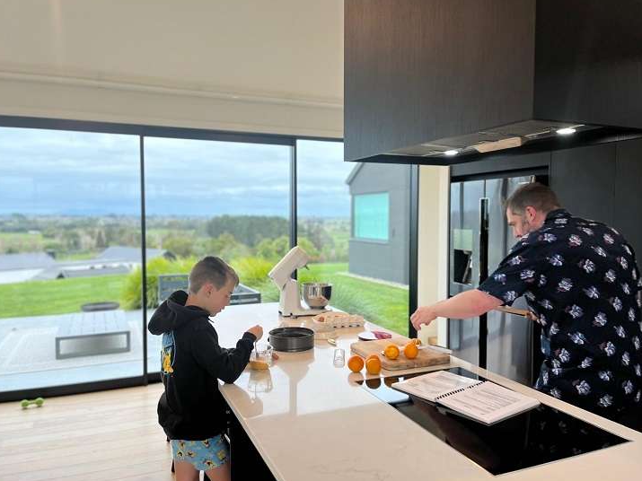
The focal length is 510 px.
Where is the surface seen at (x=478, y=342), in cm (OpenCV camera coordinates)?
(117, 76, 381)

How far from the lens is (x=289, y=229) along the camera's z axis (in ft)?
16.1

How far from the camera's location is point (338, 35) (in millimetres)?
3307

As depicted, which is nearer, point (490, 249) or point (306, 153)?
point (490, 249)

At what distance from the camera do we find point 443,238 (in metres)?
5.03

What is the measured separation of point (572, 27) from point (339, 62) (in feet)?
8.91

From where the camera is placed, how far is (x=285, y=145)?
483 centimetres

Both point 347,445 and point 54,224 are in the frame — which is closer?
point 347,445

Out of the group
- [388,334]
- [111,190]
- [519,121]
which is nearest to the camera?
[519,121]

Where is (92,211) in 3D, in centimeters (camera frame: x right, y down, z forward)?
(-192, -24, 430)

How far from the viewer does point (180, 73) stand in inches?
151

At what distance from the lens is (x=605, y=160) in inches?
109

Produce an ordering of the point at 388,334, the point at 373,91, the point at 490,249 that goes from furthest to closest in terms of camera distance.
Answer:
1. the point at 490,249
2. the point at 388,334
3. the point at 373,91

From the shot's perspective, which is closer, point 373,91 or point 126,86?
point 373,91

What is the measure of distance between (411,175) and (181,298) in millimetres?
3828

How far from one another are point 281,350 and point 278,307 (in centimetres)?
97

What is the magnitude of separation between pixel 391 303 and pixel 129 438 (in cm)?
297

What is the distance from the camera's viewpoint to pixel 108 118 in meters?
4.10

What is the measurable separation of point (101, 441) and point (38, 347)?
1.32m

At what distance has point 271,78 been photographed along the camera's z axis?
403 centimetres

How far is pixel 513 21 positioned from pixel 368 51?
68cm

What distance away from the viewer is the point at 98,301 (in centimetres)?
435

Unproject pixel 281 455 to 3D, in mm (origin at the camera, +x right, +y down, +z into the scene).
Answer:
(-96, 522, 1244)
